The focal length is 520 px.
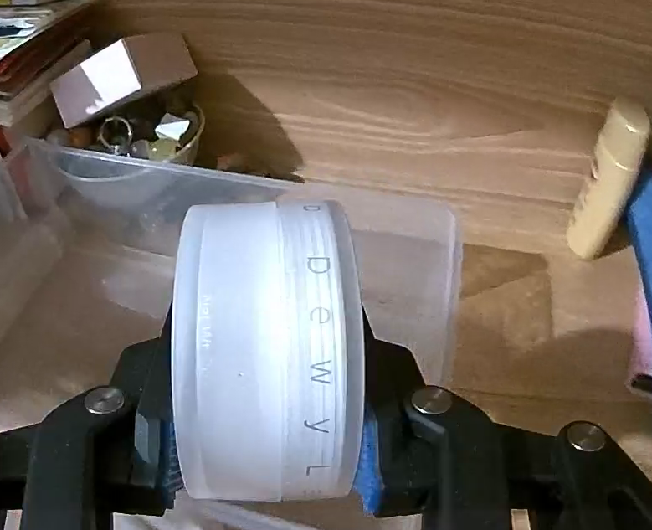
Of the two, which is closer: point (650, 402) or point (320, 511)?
point (320, 511)

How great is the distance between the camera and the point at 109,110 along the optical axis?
0.967 ft

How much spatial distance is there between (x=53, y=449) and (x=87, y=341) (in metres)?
0.229

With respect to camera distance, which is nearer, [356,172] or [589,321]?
[589,321]

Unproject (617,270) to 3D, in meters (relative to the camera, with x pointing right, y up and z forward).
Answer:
(0.198, -0.011, 0.312)

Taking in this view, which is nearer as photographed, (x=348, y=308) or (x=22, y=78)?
(x=348, y=308)

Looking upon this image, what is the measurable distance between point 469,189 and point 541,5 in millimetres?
143

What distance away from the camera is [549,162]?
33.2cm

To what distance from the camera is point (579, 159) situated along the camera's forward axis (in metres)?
0.324

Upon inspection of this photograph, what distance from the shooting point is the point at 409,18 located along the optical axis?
0.284m

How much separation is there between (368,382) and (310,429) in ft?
0.049

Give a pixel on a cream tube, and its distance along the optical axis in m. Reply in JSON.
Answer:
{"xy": [609, 181], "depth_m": 0.271}

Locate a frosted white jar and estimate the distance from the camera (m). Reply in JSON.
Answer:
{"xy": [270, 348], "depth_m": 0.082}

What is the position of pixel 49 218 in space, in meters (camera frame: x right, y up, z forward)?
(-0.181, 0.026, 0.306)

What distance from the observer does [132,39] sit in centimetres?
27.1

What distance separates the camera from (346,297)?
0.290 ft

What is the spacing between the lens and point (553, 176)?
0.338 m

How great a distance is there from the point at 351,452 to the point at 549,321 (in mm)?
242

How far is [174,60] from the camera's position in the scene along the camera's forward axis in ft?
1.022
